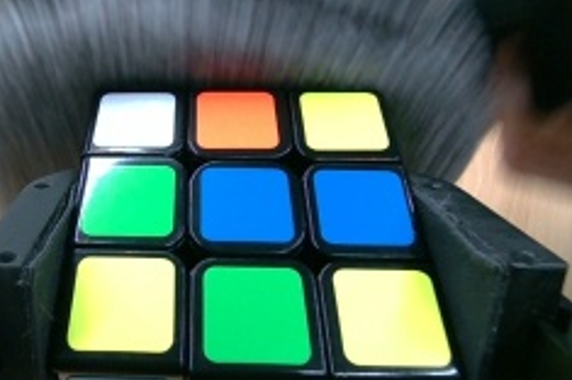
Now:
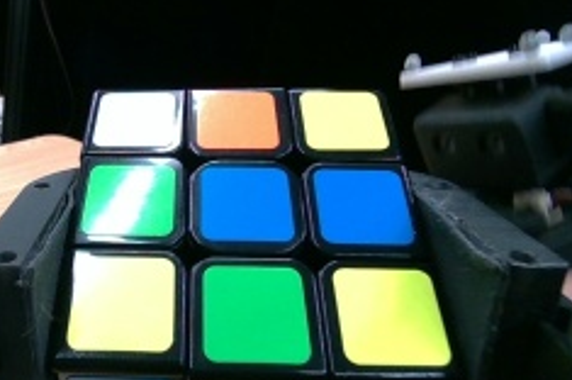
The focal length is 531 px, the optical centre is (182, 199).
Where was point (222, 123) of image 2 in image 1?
moved
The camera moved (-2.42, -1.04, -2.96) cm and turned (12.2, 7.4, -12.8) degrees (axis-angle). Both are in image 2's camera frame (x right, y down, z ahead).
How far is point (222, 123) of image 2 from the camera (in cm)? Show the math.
Match in image 1: it moved, so can't triangulate
Estimated depth ≈ 9.7 cm
